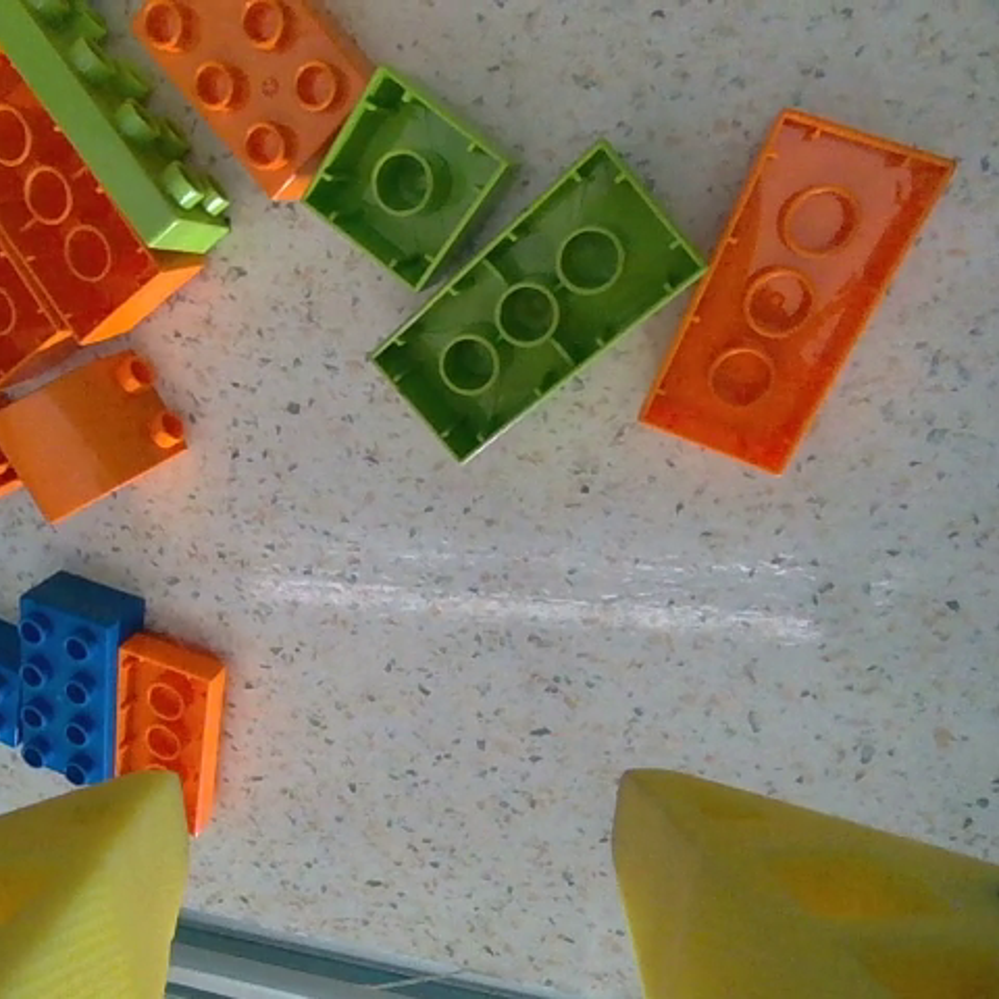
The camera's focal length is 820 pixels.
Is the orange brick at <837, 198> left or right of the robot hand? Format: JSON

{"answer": "right"}

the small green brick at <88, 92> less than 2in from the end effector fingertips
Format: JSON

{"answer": false}

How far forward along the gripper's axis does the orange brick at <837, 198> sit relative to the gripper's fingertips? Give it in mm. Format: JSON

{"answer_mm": 94}

